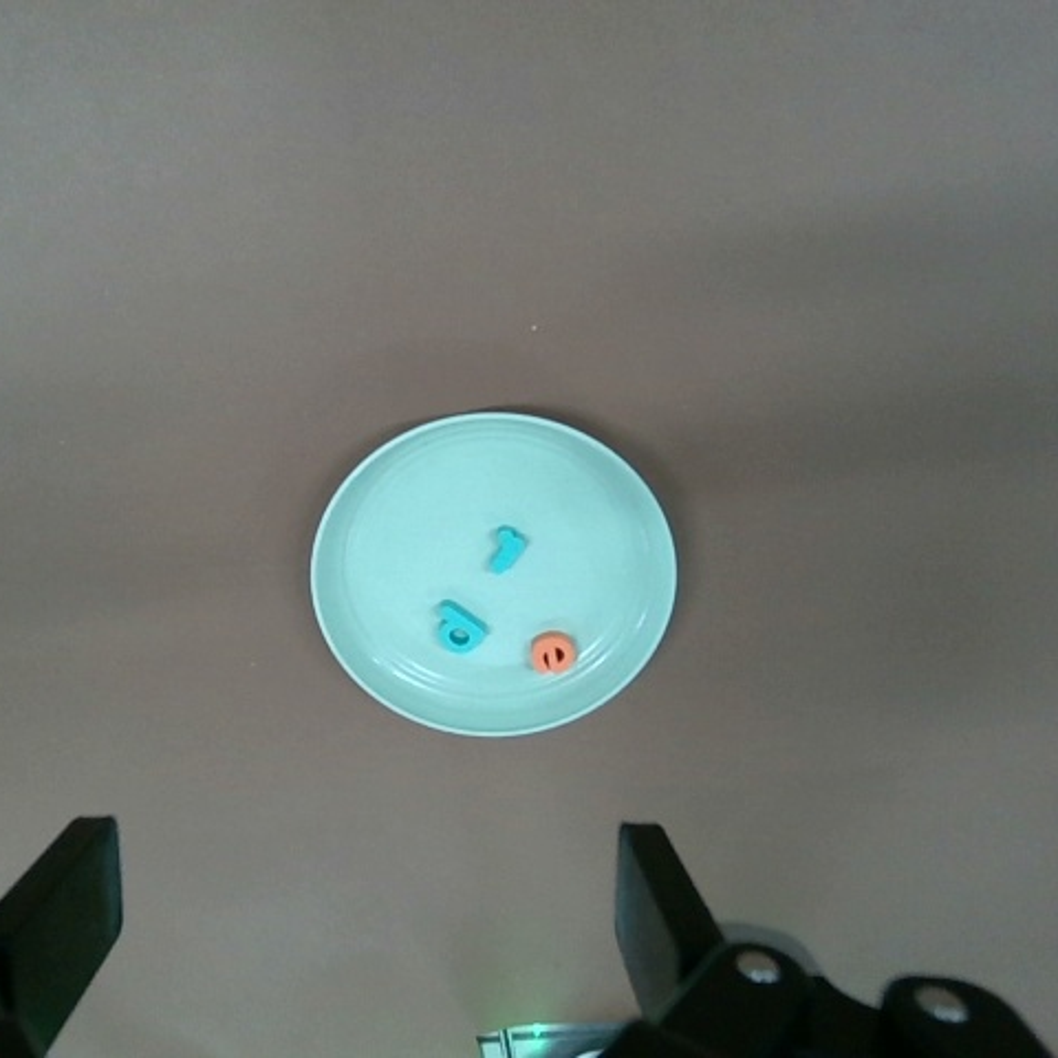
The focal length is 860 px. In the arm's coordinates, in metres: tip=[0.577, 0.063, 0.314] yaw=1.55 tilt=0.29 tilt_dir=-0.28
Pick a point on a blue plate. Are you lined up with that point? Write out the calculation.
Blue plate: pixel (411, 538)
Spot straight below the gripper: (447, 426)
Offset right in the image ≈ -0.022 m
Offset up in the image ≈ -0.069 m
Image right, in the arm's axes = (cos(yaw), sin(yaw)) = (cos(1.55), sin(1.55)) = (0.021, 1.000)
Image up, in the arm's axes = (-sin(yaw), cos(yaw)) = (-1.000, 0.021)
Move = offset right × image right + offset up × image up = -0.022 × (0.021, 1.000) + (-0.069) × (-1.000, 0.021) = (0.069, -0.023) m
Goal = tip + move = (0.577, 0.063) + (0.069, -0.023) = (0.646, 0.040) m
Length of the move = √(0.069² + (-0.023)²) = 0.073 m
Lined up (within 0.02 m)? 0.073 ≥ 0.02, so no
